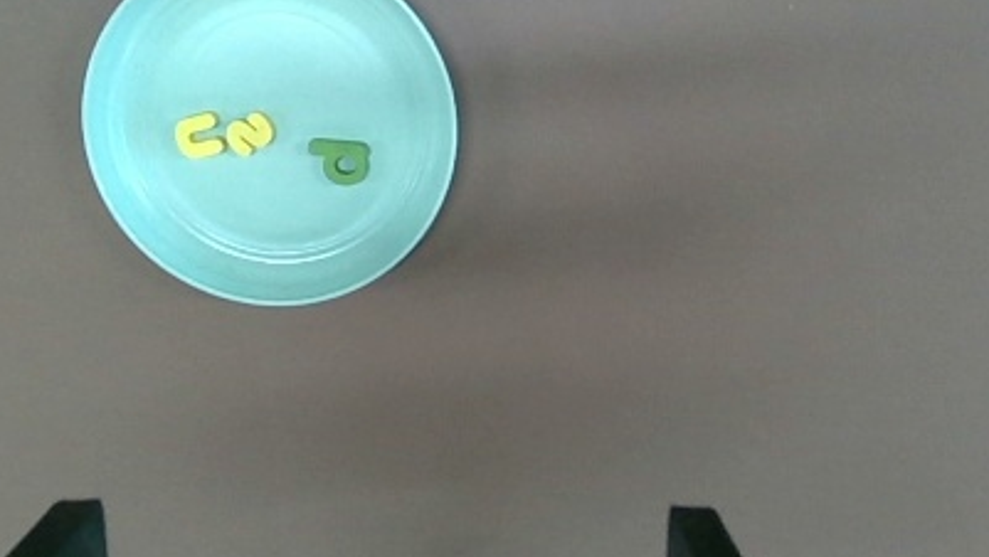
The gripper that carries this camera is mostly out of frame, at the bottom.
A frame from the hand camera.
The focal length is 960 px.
For alignment with the green plate at pixel (260, 33), would you move the gripper left or right? I'm going with left.
Gripper-frame vertical error to the green plate at pixel (260, 33)? The green plate at pixel (260, 33) is 9.9 centimetres up.
